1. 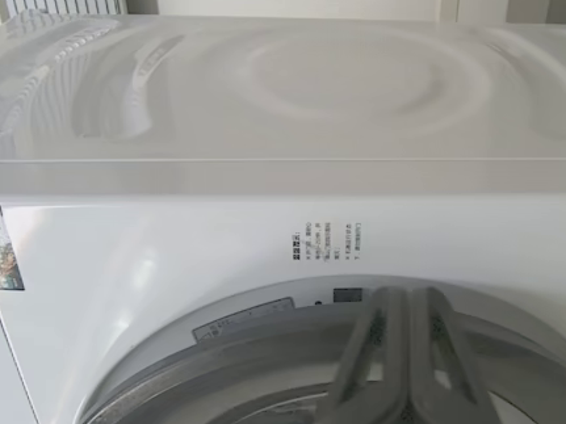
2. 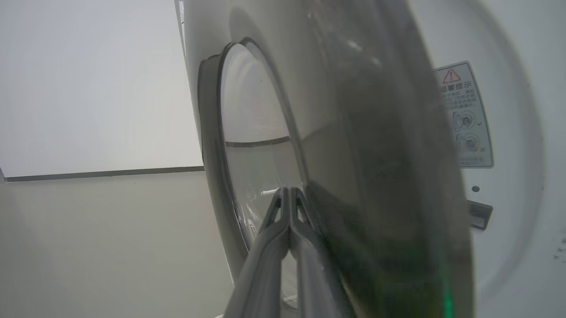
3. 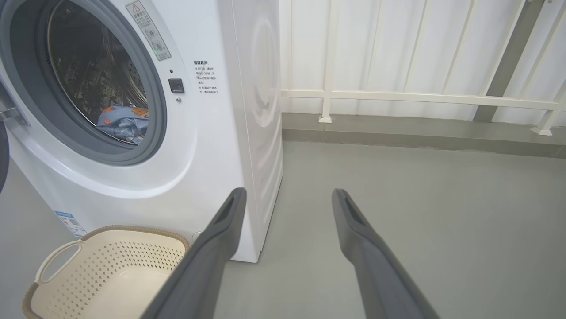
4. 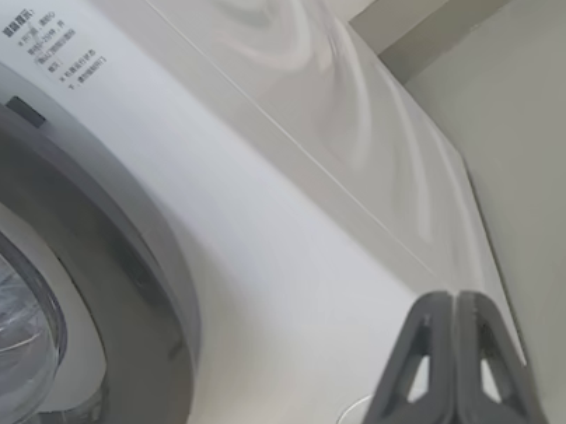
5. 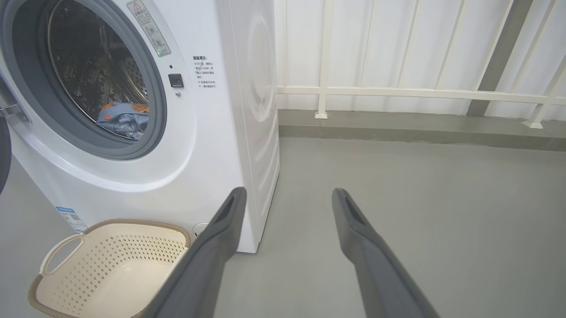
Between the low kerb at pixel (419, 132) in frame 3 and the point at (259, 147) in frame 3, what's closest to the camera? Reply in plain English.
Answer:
Looking at the low kerb at pixel (419, 132) in frame 3 and the point at (259, 147) in frame 3, what sits nearer the lens is the point at (259, 147) in frame 3.
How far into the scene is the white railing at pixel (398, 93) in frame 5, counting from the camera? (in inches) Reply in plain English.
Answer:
The photo places the white railing at pixel (398, 93) in frame 5 at a depth of 47.8 inches.
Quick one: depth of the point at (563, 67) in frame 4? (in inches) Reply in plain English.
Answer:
The point at (563, 67) in frame 4 sits 37.6 inches from the camera.
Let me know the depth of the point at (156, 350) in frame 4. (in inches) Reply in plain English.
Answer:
The camera is separated from the point at (156, 350) in frame 4 by 19.4 inches.
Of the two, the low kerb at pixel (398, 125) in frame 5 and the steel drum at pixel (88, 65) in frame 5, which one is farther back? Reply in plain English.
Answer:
Between the steel drum at pixel (88, 65) in frame 5 and the low kerb at pixel (398, 125) in frame 5, the one that lies farther from the camera is the low kerb.
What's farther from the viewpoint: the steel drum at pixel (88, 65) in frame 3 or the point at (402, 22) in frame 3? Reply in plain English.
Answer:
Of the two, the steel drum at pixel (88, 65) in frame 3 and the point at (402, 22) in frame 3, the farther is the point at (402, 22) in frame 3.
